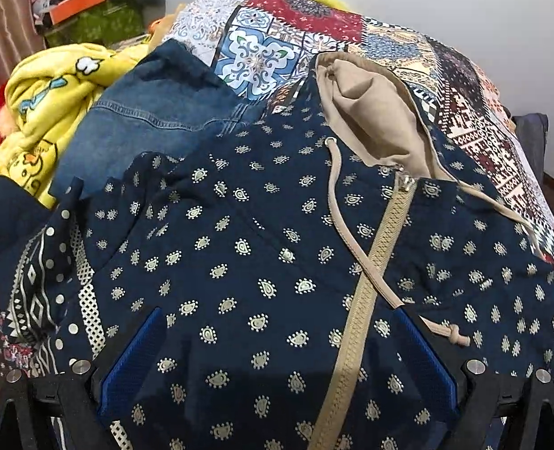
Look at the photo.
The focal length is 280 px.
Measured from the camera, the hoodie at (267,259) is 6.5 inches away.
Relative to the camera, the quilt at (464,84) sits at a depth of 14.8 inches.
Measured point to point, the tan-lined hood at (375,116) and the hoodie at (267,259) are 5.3 inches apart.
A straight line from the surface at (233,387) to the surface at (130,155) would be 10.4 inches long.
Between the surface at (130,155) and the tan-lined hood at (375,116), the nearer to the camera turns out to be the tan-lined hood at (375,116).
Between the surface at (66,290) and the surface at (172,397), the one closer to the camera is the surface at (172,397).
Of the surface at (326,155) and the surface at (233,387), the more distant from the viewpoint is the surface at (326,155).
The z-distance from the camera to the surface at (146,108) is 12.2 inches.
